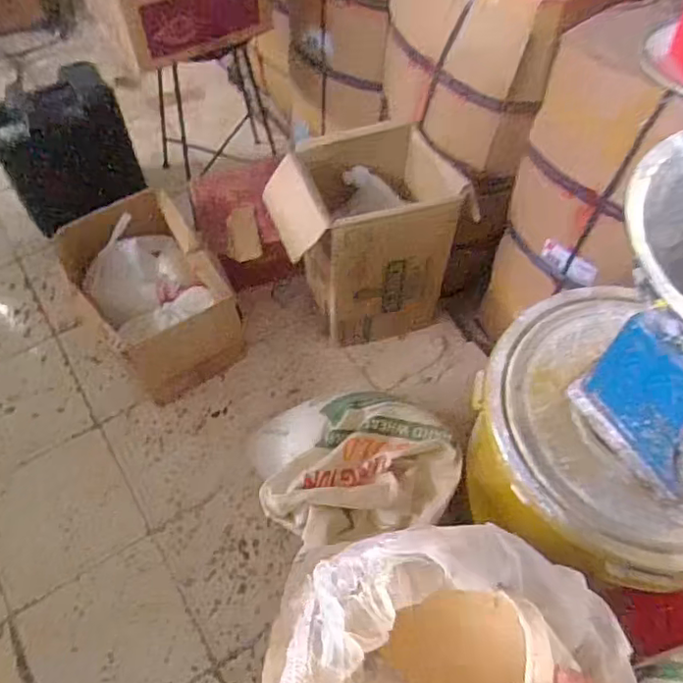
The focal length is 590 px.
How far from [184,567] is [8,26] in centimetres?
227.4

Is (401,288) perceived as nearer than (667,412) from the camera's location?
No

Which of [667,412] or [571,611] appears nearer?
[571,611]

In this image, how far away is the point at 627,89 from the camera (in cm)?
90.8

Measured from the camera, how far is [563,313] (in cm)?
96.8

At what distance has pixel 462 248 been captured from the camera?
1370 mm

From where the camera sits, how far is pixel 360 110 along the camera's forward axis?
1.54 m

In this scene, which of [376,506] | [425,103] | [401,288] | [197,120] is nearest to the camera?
[376,506]

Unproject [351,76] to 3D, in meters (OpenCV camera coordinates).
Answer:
(0.026, -0.673, 1.497)

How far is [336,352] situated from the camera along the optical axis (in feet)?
5.09

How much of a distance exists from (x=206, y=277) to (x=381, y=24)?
0.71 m

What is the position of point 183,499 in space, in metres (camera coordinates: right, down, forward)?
(-0.361, 0.359, 1.348)

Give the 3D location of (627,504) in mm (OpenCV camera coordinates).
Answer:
(391, 224, 808)

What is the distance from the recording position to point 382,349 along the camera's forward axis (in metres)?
1.57

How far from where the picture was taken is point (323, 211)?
118.8cm

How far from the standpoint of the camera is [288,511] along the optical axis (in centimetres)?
102.5

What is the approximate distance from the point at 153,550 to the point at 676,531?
101.5 cm

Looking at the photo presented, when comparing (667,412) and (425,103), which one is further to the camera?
(425,103)

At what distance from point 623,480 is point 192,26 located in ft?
4.10

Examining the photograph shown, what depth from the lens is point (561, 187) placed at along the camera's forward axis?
43.18 inches

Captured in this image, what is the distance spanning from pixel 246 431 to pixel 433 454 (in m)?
0.52

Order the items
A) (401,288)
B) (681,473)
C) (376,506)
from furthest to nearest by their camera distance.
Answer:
(401,288) → (376,506) → (681,473)

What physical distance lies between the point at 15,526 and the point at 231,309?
68.1 cm
